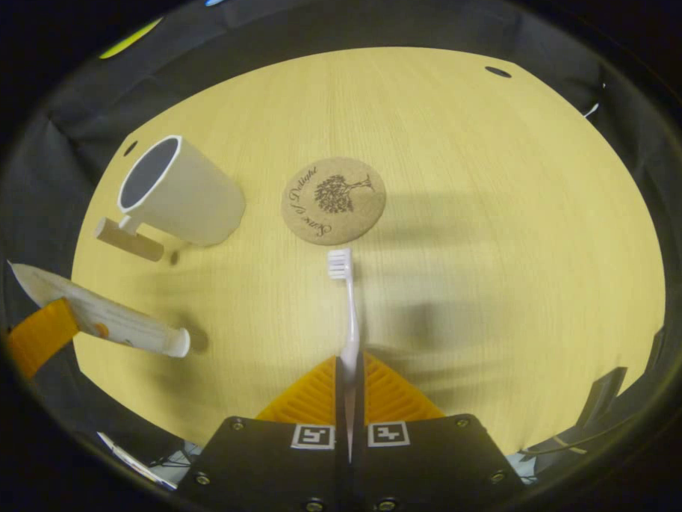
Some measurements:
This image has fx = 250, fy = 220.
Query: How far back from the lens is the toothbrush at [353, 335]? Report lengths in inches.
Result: Its depth is about 5.8 inches.
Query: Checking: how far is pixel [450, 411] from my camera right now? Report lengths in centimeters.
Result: It's about 12.9 centimeters away.
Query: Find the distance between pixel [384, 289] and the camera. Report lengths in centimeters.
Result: Estimated at 16.9 centimeters.
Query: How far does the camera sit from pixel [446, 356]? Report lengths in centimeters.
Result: I'd say 14.5 centimeters.
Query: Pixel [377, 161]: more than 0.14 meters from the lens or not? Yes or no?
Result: Yes.
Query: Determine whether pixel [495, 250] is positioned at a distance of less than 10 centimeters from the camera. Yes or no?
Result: No.
